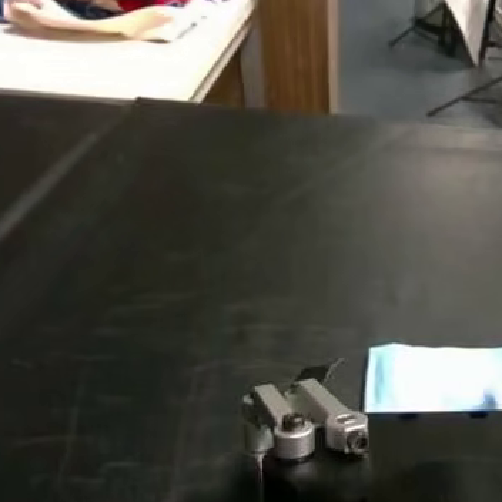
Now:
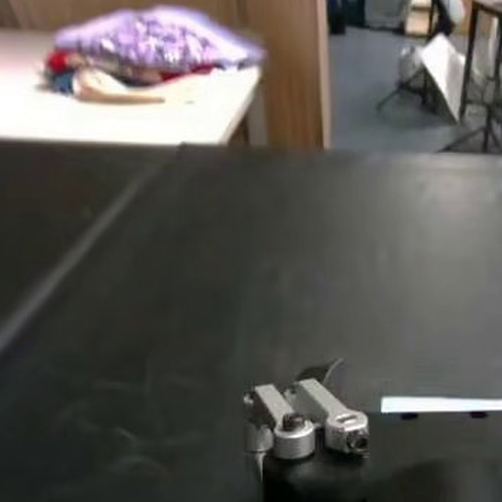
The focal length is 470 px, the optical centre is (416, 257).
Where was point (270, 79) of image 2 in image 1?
[267, 12]
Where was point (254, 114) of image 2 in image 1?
[248, 54]
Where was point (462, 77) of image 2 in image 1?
[485, 16]
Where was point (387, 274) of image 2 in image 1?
[412, 327]
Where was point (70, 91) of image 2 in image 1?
[1, 18]
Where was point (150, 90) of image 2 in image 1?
[105, 22]
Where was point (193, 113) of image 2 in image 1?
[161, 55]
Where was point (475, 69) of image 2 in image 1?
[499, 7]
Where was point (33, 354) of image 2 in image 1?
out of view
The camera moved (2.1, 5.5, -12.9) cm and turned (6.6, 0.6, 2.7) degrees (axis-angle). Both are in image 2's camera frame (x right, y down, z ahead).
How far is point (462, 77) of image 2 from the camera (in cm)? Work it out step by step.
Match in image 1: (485, 16)
Lens distortion: small
With the camera's turn undone = (485, 16) rotated by (-6.6, -0.6, -2.7) degrees = (467, 78)
Shift in x = 467 - 462 = 5 px, too small to triangulate
Estimated depth ≈ 324.0 cm
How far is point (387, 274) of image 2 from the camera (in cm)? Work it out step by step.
Match in image 1: (412, 327)
Lens distortion: small
With the camera's turn undone = (412, 327) rotated by (-6.6, -0.6, -2.7) degrees = (412, 384)
Shift in y = 384 - 274 = 110 px
Pixels from centre = 384 - 257 = 127 px
Depth = (focal length · move down - pixels from centre · move ahead) / shift = (470 · 5.5 - 127 · (-12.9)) / 110 = (2585 - (-1638.3)) / 110 = 4223.3 / 110 = 38.4 cm
